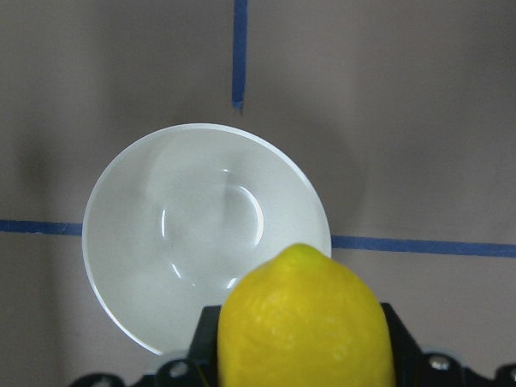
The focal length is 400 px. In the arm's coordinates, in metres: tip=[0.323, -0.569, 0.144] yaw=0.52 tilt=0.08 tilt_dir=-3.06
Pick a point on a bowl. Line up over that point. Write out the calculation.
Bowl: at (200, 202)
Spot straight below the gripper: (296, 241)
Error right in the image ≈ -0.072 m
Error up in the image ≈ 0.032 m
Image right, in the arm's axes = (cos(yaw), sin(yaw)) = (cos(0.52), sin(0.52)) = (0.868, 0.497)
Image up, in the arm's axes = (-sin(yaw), cos(yaw)) = (-0.497, 0.868)
Move = error right · image right + error up · image up = -0.072 · (0.868, 0.497) + 0.032 · (-0.497, 0.868) = (-0.078, -0.008) m
New position = tip + move = (0.323, -0.569) + (-0.078, -0.008) = (0.245, -0.577) m
Length of the move = √((-0.078)² + (-0.008)²) = 0.078 m
Lined up before the move (within 0.02 m)? 0.078 ≥ 0.02, so no
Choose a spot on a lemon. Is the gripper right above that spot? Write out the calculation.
Lemon: at (303, 323)
Spot straight below the gripper: (296, 241)
Error right in the image ≈ 0.003 m
Error up in the image ≈ 0.018 m (measured in the arm's xy plane; from this camera angle, the point appears below the landing spot)
Image right, in the arm's axes = (cos(yaw), sin(yaw)) = (cos(0.52), sin(0.52)) = (0.868, 0.497)
Image up, in the arm's axes = (-sin(yaw), cos(yaw)) = (-0.497, 0.868)
Move = error right · image right + error up · image up = 0.003 · (0.868, 0.497) + 0.018 · (-0.497, 0.868) = (-0.006, 0.017) m
New position = tip + move = (0.323, -0.569) + (-0.006, 0.017) = (0.317, -0.552) m
Length of the move = √((-0.006)² + 0.017²) = 0.018 m
Lined up (within 0.02 m)? 0.018 < 0.02, so yes
